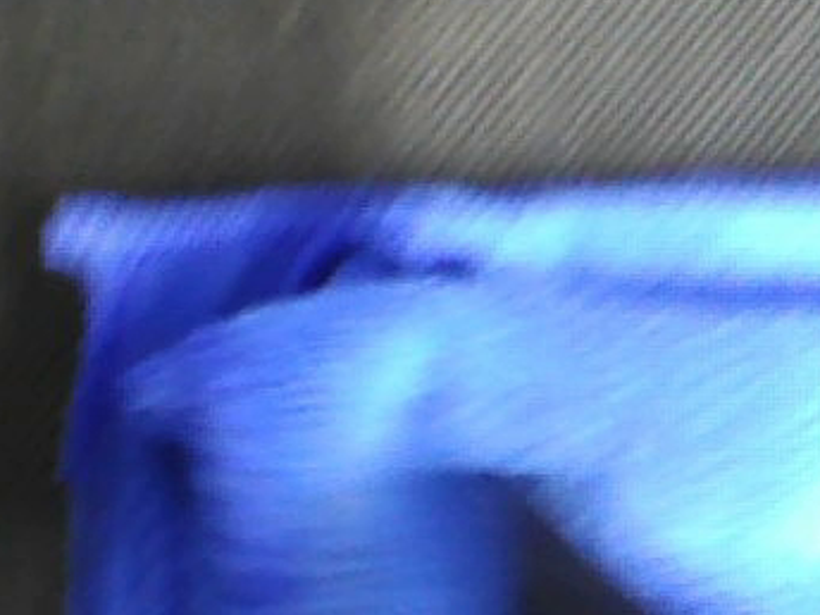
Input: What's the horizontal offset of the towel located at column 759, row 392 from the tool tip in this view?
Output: Looks like 5.5 cm to the right.
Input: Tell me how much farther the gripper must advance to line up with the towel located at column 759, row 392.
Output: It's 1.7 cm.
